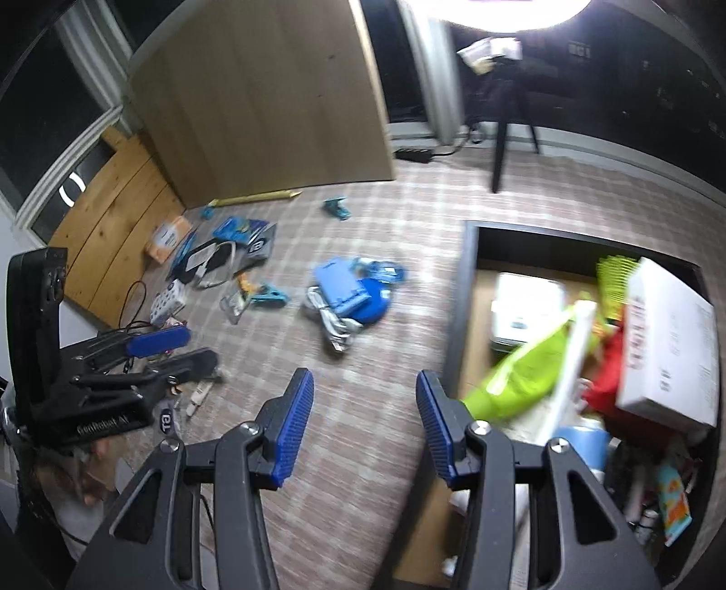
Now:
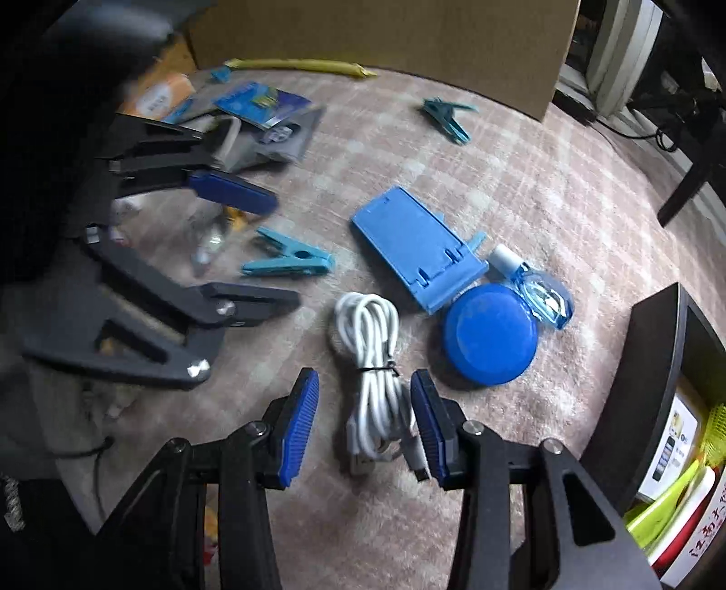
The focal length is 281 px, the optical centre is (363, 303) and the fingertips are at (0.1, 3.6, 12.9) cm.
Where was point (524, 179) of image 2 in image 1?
[381, 221]
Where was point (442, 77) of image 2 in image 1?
[332, 181]
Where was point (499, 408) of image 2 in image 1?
[383, 326]
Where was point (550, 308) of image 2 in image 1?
[389, 273]
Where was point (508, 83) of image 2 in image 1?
[367, 169]
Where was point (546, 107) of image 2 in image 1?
[393, 170]
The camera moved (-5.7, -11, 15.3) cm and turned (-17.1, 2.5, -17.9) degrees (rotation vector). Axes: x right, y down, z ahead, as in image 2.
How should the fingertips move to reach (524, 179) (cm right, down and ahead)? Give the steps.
In image 1: (381, 221)
Lens distortion: too large to triangulate
Estimated depth ≈ 15.8 cm
Right of the camera ≈ 11.2 cm
Down from the camera ≈ -8.6 cm
Offset = (right, down, depth) - fingertips = (11.2, -8.6, 15.8) - (0.1, 3.6, 12.9) = (11.1, -12.2, 2.9) cm
Between the fingers? no
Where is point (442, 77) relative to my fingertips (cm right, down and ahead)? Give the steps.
In image 1: (332, 181)
Lens distortion: too large to triangulate
Estimated depth ≈ 19.2 cm
Right of the camera ≈ 7.4 cm
Down from the camera ≈ -21.3 cm
Offset = (right, down, depth) - fingertips = (7.4, -21.3, 19.2) - (0.1, 3.6, 12.9) = (7.3, -24.9, 6.3) cm
Between the fingers? no
